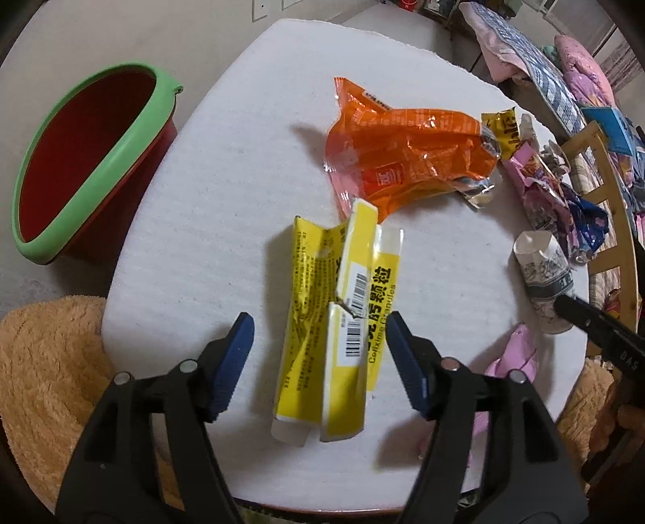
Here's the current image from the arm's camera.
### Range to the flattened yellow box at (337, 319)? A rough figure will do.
approx. 4 inches

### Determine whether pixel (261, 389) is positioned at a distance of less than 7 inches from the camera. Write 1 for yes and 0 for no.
1

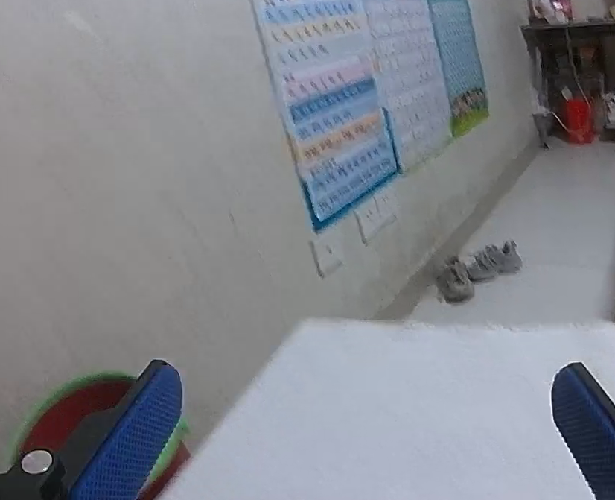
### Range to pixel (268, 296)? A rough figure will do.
approx. 37 inches

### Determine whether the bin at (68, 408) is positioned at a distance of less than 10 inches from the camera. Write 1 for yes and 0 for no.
0

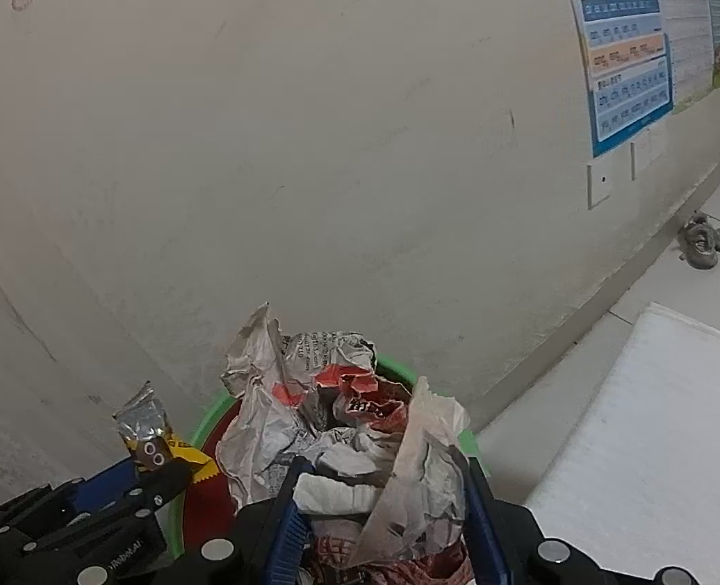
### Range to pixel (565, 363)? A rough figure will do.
approx. 32 inches

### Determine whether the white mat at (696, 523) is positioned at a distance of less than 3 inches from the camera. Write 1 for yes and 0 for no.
0

